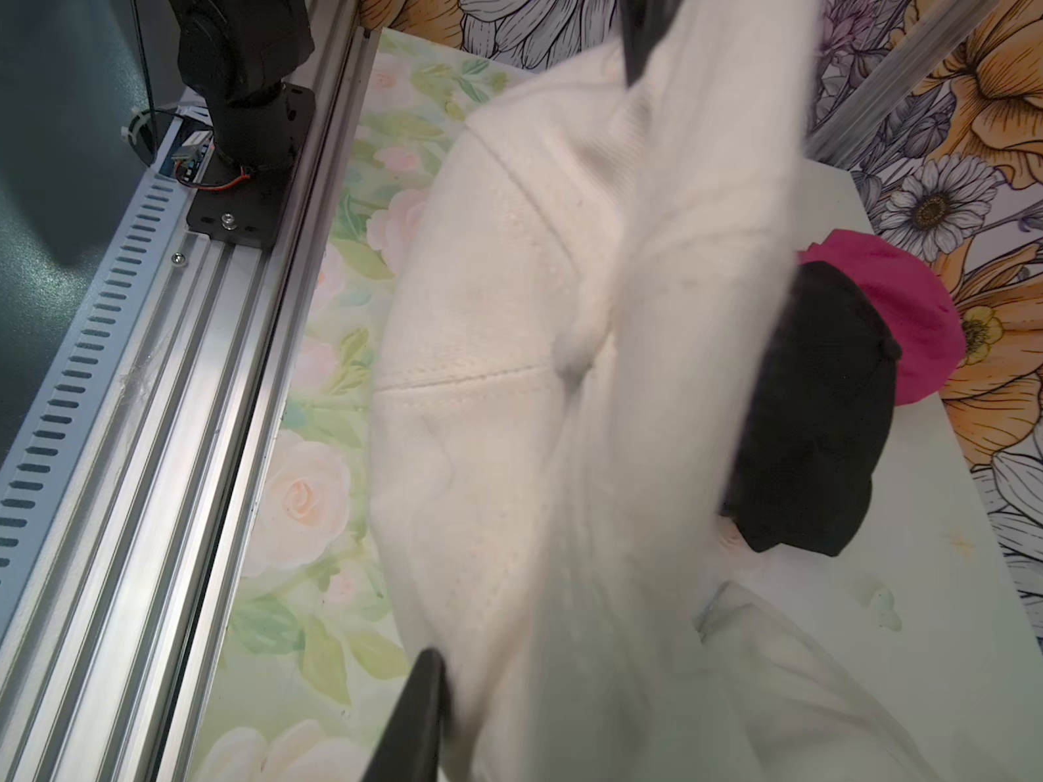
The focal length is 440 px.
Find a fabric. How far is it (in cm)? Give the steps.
Pixel: (896, 280)
Edges: (843, 230), (945, 383)
Size in pixels = √((945 − 843)² + (383 − 230)²) = 184 px
True size ≈ 18.5 cm
Depth = focal length × true size ÷ size in pixels = 440 × 18.5 ÷ 184 = 44.2 cm
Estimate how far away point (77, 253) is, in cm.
34.9
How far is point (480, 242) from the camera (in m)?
0.12
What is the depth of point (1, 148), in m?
0.37
